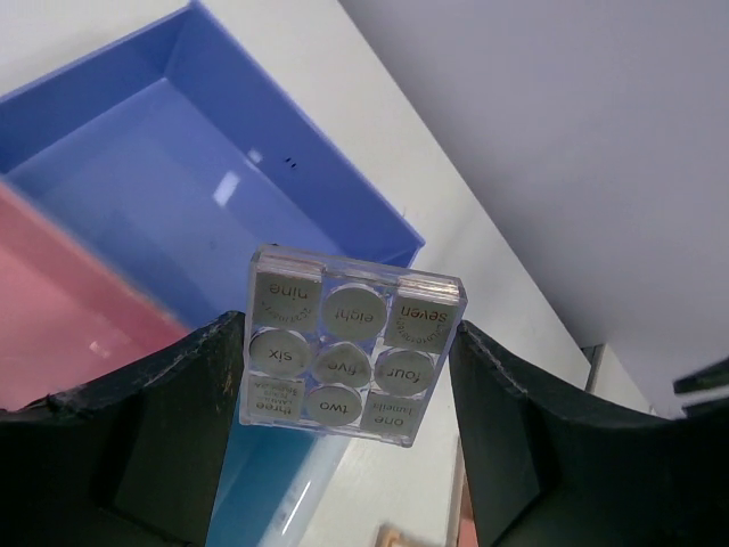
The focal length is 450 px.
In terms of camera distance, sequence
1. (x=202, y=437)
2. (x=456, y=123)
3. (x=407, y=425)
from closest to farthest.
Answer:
(x=202, y=437) < (x=407, y=425) < (x=456, y=123)

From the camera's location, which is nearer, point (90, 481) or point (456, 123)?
point (90, 481)

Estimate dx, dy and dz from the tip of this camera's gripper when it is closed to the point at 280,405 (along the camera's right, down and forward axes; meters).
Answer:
(-0.022, 0.026, 0.000)

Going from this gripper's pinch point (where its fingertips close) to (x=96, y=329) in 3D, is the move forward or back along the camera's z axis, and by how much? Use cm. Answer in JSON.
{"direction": "forward", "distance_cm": 10.2}

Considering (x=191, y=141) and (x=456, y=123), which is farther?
(x=456, y=123)

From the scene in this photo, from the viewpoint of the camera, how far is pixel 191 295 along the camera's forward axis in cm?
29.2

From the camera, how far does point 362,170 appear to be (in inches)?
17.03

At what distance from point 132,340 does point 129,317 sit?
0.100 ft

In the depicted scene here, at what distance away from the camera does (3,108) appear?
199 mm

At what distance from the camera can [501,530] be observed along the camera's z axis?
0.303 ft

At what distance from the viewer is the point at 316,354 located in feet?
0.47

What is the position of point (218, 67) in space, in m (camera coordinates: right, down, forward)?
(-0.100, -0.143, 0.303)

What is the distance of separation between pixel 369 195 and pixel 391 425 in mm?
205

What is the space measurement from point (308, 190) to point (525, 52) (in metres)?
0.29

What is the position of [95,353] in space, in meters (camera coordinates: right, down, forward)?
(-0.151, 0.043, 0.248)

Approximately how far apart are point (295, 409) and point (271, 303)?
0.04 metres

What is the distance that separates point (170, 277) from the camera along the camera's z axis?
0.942 ft

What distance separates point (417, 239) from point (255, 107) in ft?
0.49

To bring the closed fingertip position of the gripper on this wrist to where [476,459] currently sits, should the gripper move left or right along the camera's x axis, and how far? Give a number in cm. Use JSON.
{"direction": "right", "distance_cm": 3.4}

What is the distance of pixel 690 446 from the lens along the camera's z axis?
0.04 metres

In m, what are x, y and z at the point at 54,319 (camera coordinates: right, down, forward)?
(-0.169, 0.023, 0.241)

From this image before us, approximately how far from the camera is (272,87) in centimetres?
29.6

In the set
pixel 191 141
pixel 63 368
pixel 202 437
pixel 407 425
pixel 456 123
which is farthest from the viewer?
pixel 456 123

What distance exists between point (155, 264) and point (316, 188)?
12.9cm

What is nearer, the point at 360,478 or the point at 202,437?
the point at 202,437

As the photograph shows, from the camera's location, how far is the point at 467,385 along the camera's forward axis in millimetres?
123

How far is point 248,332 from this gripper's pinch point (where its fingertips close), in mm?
32
